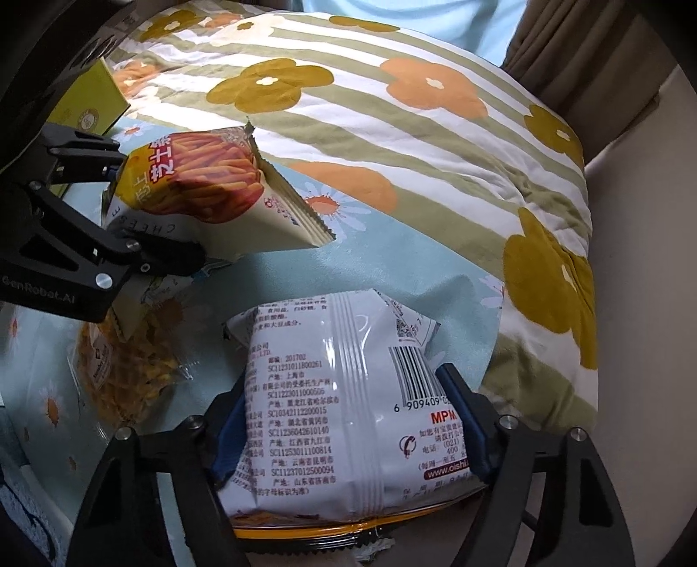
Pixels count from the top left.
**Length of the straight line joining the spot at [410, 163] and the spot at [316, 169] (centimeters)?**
Approx. 16.9 centimetres.

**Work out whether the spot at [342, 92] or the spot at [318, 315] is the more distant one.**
The spot at [342, 92].

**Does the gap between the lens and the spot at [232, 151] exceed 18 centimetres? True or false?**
False.

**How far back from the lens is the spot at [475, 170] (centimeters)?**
Approx. 42.1 centimetres.

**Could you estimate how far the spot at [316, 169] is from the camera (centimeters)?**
Approx. 34.7 centimetres.

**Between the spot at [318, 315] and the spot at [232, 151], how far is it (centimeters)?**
Approx. 9.4 centimetres.

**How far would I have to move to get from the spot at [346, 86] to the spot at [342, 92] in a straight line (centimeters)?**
Approx. 3.0 centimetres.

